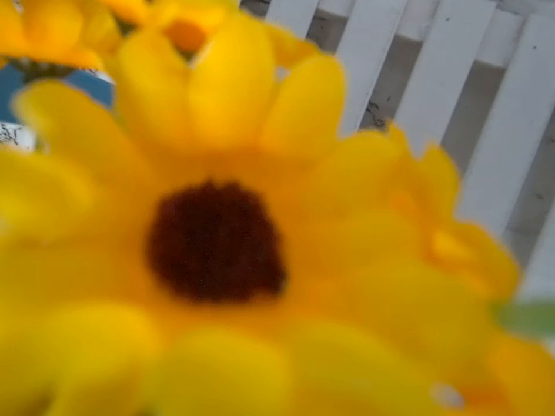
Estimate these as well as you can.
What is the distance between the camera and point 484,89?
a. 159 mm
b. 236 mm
a
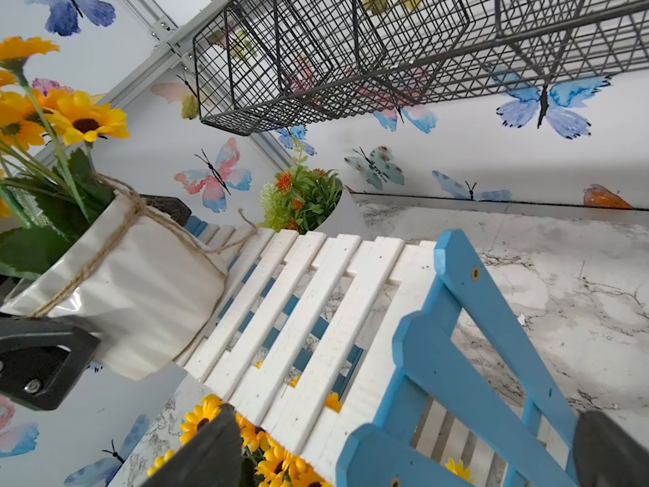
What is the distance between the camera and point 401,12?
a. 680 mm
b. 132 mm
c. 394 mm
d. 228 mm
c
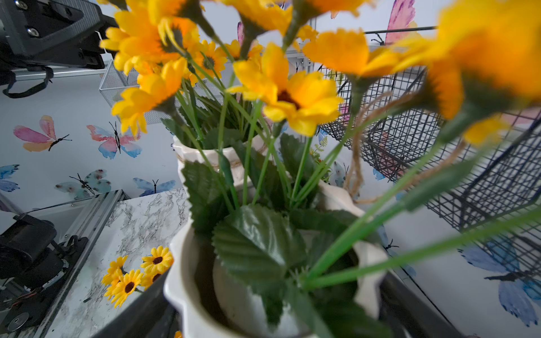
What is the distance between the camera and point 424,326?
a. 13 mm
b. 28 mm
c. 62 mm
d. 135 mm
c
